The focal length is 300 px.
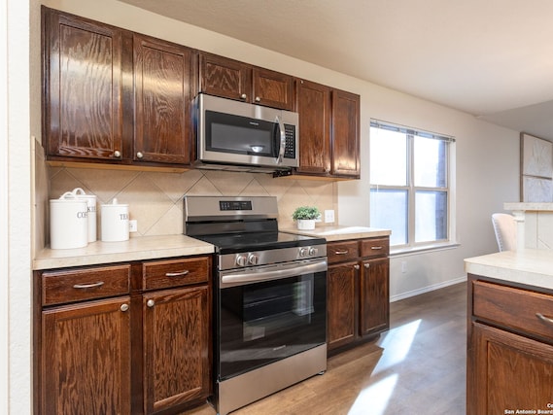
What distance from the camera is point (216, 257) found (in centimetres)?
170

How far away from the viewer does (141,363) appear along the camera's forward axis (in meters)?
1.53

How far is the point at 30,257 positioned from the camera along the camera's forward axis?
4.03 ft

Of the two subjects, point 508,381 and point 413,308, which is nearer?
point 508,381

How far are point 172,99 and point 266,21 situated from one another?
98cm

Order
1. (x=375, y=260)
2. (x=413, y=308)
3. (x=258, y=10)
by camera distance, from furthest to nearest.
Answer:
1. (x=413, y=308)
2. (x=375, y=260)
3. (x=258, y=10)

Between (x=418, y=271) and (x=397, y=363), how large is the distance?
1.91m

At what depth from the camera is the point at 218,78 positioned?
2038 millimetres

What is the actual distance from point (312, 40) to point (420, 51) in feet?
3.34

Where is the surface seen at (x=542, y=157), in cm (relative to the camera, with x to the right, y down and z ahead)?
(541, -100, 601)

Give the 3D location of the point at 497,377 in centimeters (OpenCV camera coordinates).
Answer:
(83, 64, 111)

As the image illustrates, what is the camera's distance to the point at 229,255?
170 cm

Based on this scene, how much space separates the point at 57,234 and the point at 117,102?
80cm

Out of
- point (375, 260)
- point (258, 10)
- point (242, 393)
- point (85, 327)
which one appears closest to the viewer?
point (85, 327)

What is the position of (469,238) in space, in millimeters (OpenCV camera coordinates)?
(2992, 482, 4584)

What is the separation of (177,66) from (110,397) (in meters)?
1.90

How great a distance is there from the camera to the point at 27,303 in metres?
1.21

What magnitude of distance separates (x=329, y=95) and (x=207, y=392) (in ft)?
7.90

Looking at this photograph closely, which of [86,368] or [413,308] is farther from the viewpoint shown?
[413,308]

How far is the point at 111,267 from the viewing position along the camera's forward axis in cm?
145

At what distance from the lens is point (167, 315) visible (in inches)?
62.7

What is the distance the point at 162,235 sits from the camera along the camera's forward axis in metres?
2.13
